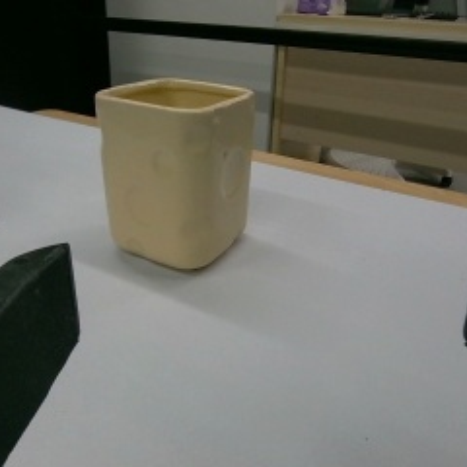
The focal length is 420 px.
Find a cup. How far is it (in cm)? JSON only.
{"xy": [174, 121], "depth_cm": 22.8}
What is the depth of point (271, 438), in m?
0.177
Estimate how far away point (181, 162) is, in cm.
23.7
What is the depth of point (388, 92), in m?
1.346
